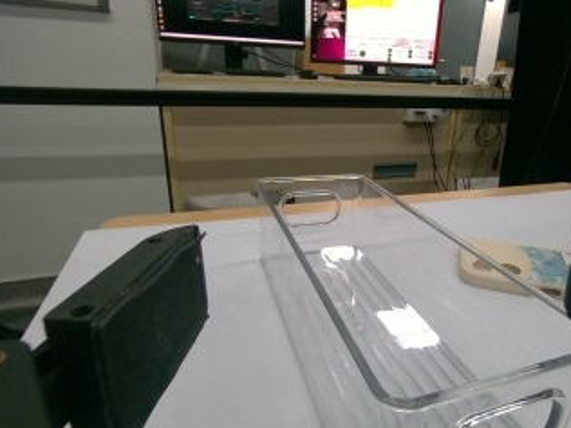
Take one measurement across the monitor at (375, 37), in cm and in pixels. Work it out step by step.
True span ≈ 61.4 cm
Edges: (311, 37), (438, 37)
Span in pixels = 438 - 311 = 127 px
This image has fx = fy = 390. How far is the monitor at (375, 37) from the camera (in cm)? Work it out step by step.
Distance from the camera = focal length * true span / span in pixels = 390 * 61.4 / 127 = 188.6 cm
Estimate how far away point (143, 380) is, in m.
0.067
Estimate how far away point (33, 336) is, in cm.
26.8
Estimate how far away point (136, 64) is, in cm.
120.9
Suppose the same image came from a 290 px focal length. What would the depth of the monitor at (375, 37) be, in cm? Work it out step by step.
Distance from the camera = focal length * true span / span in pixels = 290 * 61.4 / 127 = 140.2 cm
